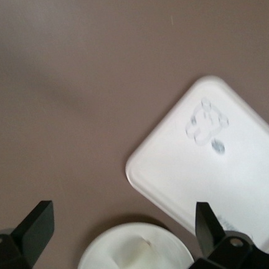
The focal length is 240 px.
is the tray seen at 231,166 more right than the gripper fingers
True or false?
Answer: True.
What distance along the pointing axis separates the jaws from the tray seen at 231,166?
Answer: 23.8 cm.
